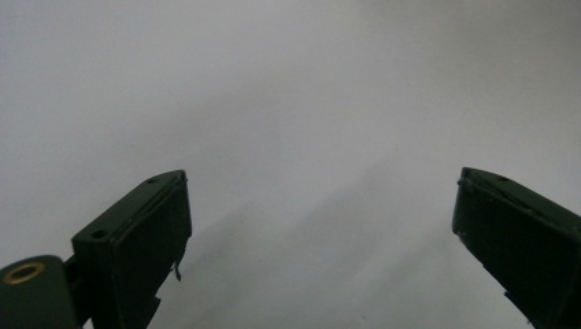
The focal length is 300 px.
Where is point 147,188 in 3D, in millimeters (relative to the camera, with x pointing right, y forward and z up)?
(-37, 76, -6)

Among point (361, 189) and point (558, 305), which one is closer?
point (558, 305)

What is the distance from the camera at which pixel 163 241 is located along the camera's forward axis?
7.5 cm

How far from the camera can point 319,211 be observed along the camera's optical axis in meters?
0.128

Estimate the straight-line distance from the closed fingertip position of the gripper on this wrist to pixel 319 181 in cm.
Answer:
2.1

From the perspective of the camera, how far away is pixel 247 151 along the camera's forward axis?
140 mm

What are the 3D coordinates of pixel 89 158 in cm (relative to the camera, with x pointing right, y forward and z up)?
(-9.1, 13.4, 0.3)

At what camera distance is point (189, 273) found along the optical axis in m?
0.113

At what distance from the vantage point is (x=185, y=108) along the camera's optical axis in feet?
0.492

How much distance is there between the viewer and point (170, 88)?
156mm

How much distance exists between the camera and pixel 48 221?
119 mm

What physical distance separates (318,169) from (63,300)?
104 millimetres

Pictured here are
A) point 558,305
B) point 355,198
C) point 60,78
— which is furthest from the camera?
point 60,78

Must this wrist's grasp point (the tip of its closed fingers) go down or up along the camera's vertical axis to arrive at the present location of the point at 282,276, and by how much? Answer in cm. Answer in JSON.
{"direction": "down", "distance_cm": 3.6}

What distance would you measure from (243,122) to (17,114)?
0.109 m

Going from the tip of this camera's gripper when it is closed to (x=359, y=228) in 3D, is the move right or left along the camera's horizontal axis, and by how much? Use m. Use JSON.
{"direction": "right", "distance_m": 0.019}

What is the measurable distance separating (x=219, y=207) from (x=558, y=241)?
10.7cm

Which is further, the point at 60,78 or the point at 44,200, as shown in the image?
the point at 60,78

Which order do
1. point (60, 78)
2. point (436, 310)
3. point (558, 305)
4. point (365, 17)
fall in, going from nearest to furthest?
point (558, 305) → point (436, 310) → point (60, 78) → point (365, 17)

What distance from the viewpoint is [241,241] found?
0.394 ft

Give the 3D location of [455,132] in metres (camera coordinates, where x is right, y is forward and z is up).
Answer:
(0.085, 0.152, 0.017)

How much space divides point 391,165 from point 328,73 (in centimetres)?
6.4

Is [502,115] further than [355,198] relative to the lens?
Yes

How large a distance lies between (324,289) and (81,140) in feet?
0.419

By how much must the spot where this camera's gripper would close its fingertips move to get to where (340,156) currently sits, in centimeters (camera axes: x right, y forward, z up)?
(1.4, 2.8, 1.1)

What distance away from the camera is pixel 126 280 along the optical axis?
0.061 meters

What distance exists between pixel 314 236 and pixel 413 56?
0.415ft
